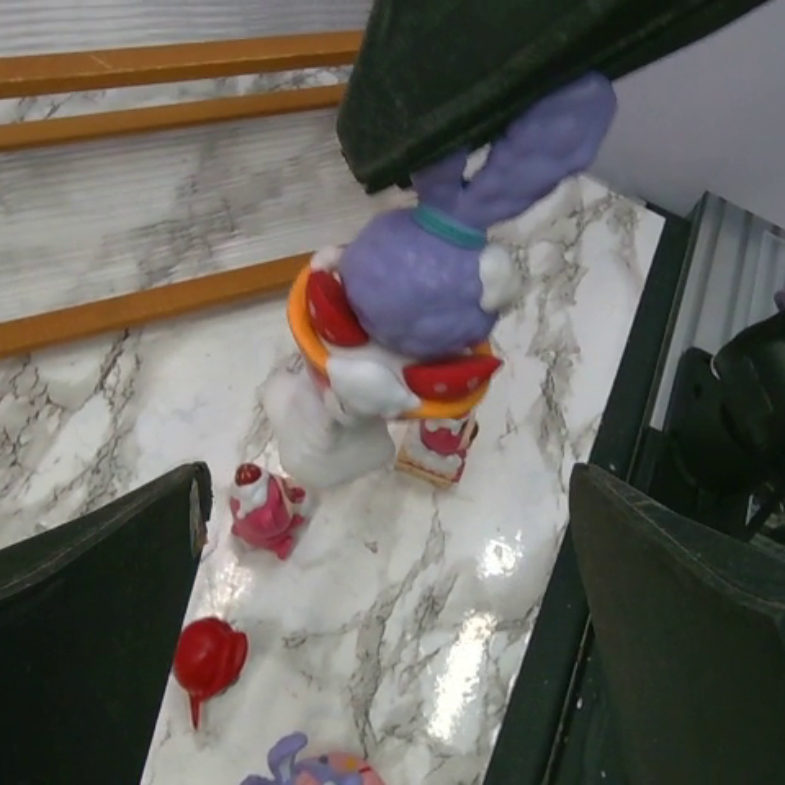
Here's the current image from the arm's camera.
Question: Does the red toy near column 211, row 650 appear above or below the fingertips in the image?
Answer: below

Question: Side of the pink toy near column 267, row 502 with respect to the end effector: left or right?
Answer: left

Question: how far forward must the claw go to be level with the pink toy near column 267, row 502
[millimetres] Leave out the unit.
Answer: 88

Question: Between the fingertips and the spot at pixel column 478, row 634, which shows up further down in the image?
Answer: the spot at pixel column 478, row 634

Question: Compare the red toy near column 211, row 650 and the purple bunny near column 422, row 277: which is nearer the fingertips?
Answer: purple bunny

